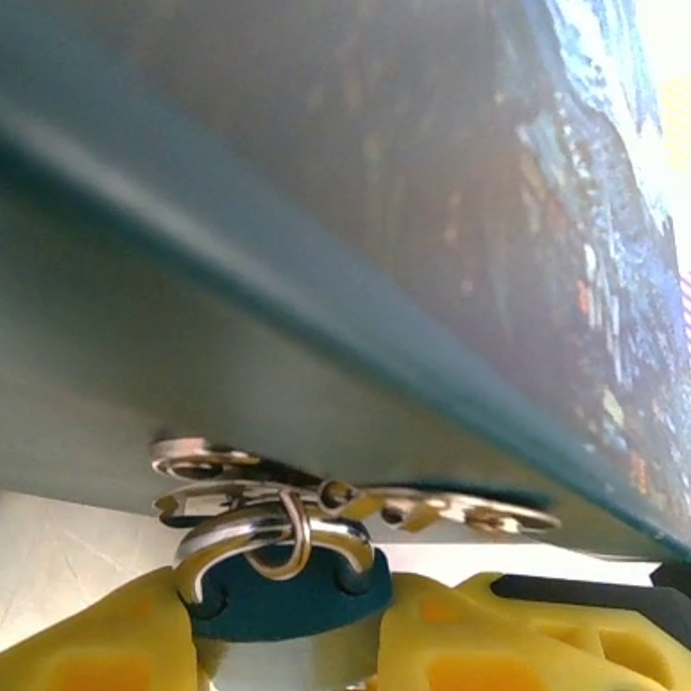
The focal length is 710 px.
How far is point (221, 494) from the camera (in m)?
0.079
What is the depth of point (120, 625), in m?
0.076
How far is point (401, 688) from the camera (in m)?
0.064
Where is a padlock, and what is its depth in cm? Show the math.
Location: (285, 629)
Endpoints: (193, 621), (389, 575)
Span in pixels = sqrt((389 - 193)**2 + (621 - 575)**2) = 201 px
Physical span ~ 2.4 cm
Depth = focal length * physical span / span in pixels = 710 * 2.4 / 201 = 8.5 cm
